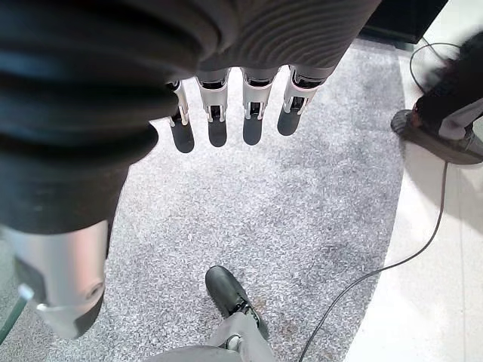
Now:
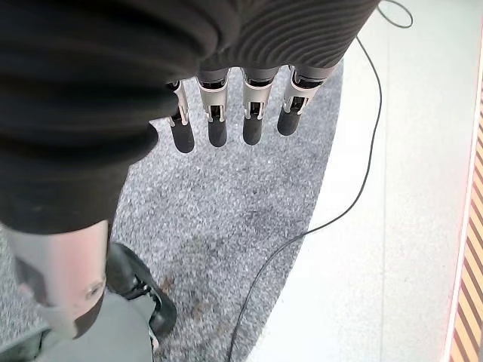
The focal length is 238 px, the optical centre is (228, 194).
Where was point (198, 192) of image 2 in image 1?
[280, 227]
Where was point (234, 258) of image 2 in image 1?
[315, 287]
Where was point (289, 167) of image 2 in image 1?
[360, 205]
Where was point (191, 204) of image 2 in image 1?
[274, 237]
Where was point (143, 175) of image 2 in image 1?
[236, 213]
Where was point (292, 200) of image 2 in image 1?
[366, 236]
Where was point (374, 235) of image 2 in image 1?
[453, 273]
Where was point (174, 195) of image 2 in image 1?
[260, 229]
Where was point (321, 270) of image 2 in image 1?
[400, 304]
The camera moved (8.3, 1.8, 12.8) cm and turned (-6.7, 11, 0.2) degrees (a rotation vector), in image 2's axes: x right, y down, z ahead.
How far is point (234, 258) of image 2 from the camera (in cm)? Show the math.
Match in image 1: (315, 287)
Lens distortion: small
Without the rotation = (315, 287) rotated by (6.7, -11, -0.2) degrees = (264, 252)
Shift in x = 264 - 234 = 30 px
Pixels from centre = 264 - 228 = 36 px
Depth = (focal length * move right - pixels from centre * move ahead) / shift = (238 * 8.3 - 36 * 12.8) / 30 = (1975.4 - 460.8) / 30 = 1514.6 / 30 = 50.5 cm
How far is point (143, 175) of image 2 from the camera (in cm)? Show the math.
Match in image 1: (236, 213)
Lens distortion: small
Without the rotation = (236, 213) rotated by (6.7, -11, -0.2) degrees = (190, 185)
Shift in x = 190 - 143 = 47 px
Pixels from centre = 190 - 228 = -38 px
Depth = (focal length * move right - pixels from centre * move ahead) / shift = (238 * 8.3 - (-38) * 12.8) / 47 = (1975.4 - (-486.4)) / 47 = 2461.8 / 47 = 52.4 cm
